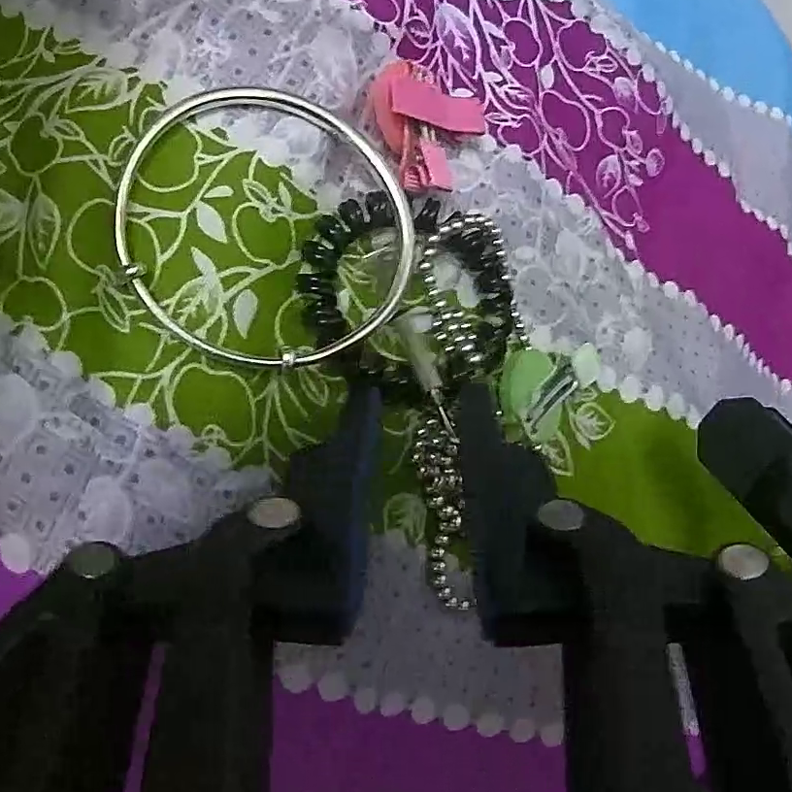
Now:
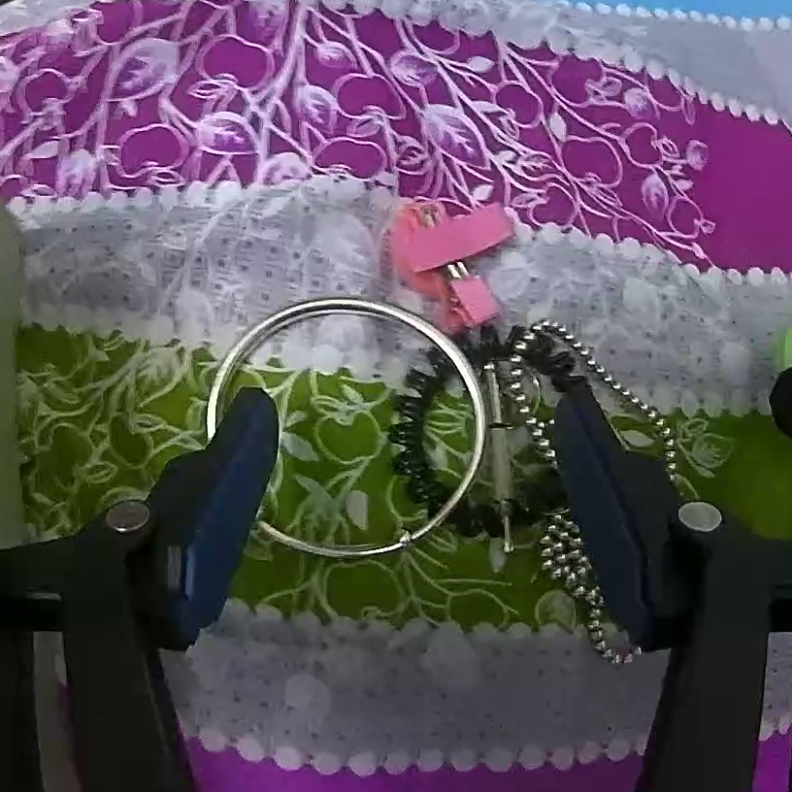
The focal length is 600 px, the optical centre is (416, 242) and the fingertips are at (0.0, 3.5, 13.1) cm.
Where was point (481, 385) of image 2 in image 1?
[410, 247]
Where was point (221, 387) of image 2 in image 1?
[158, 132]
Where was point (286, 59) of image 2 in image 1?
out of view
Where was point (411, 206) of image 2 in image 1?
[405, 62]
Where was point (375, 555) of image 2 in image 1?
[244, 366]
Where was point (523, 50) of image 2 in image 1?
[547, 0]
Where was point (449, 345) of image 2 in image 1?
[399, 193]
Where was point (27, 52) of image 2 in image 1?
out of view
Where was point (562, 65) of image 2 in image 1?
[574, 27]
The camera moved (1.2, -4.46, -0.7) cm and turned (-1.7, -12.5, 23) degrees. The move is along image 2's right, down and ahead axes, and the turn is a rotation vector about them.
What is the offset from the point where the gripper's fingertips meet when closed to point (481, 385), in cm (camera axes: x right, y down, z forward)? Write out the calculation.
In image 1: (410, 247)
Lens distortion: small
Without the rotation = (410, 247) rotated by (1.7, 12.5, -23) degrees = (538, 205)
Parallax in y = 205 − 385 = -180 px
Pixels from centre = 205 − 242 = -37 px
Depth = (focal length × move down − pixels from centre × move ahead) ÷ parallax = (600 × (-4.46) − (-37) × (-0.7)) ÷ (-180) = (-2676 − 25.9) ÷ (-180) = -2701.9 ÷ (-180) = 15.0 cm
Right of the camera = (x − centre x) × depth ÷ focal length = (481 − 416) × 15.0 ÷ 600 = 1.6 cm
Down from the camera = (y − centre y) × depth ÷ focal length = (385 − 242) × 15.0 ÷ 600 = 3.6 cm
From the fingertips = (right, down, depth) − fingertips = (1.6, 3.6, 15.0) − (0.0, 3.5, 13.1) = (1.6, 0.1, 1.9) cm
Between the fingers? no
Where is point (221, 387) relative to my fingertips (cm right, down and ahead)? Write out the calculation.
In image 1: (158, 132)
Lens distortion: noticeable, but triangulation still works here
Without the rotation = (158, 132) rotated by (1.7, 12.5, -23) degrees = (275, 200)
Parallax in y = 200 − 387 = -187 px
Pixels from centre = 200 − 242 = -42 px
Depth = (focal length × move down − pixels from centre × move ahead) ÷ parallax = (600 × (-4.46) − (-42) × (-0.7)) ÷ (-187) = (-2676 − 29.4) ÷ (-187) = -2705.4 ÷ (-187) = 14.5 cm
Right of the camera ≈ -5.0 cm
Down from the camera ≈ 3.7 cm
From the fingertips = (right, down, depth) − fingertips = (-5.0, 3.7, 14.5) − (0.0, 3.5, 13.1) = (-5.0, 0.2, 1.4) cm
Between the fingers? maybe
